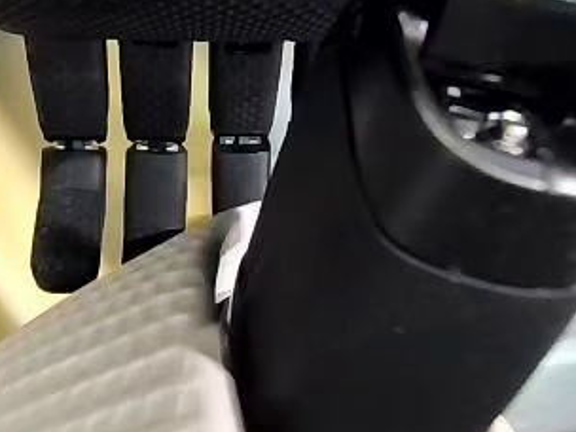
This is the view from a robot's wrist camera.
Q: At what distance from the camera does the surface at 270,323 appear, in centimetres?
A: 6.6
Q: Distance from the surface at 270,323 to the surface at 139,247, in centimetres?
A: 9.1
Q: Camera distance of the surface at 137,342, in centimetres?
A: 7.6
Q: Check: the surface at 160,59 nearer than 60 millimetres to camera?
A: No.
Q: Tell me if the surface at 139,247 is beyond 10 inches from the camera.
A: No.
